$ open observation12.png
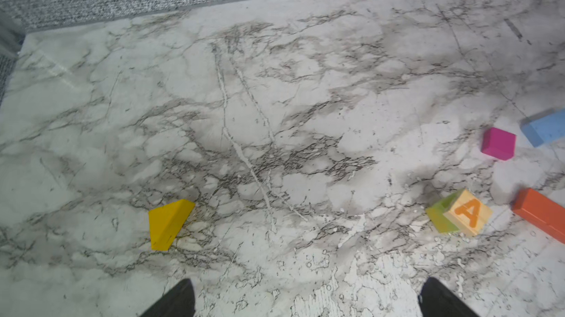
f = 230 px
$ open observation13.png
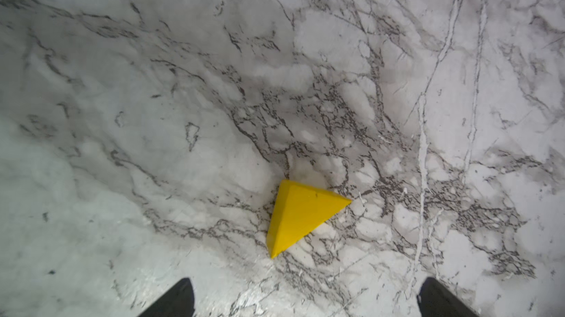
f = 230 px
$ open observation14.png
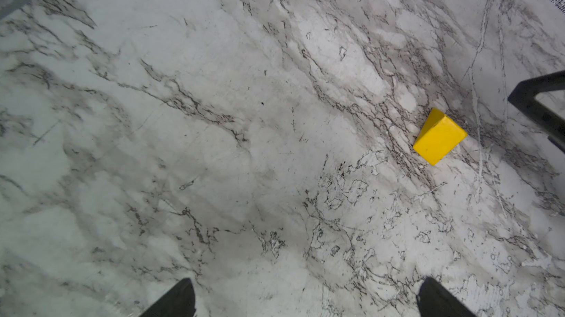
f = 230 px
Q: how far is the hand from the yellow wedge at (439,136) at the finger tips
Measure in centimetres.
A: 19.9
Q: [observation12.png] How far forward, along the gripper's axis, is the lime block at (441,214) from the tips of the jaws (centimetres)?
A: 13.5
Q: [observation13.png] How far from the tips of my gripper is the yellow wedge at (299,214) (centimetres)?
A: 4.5
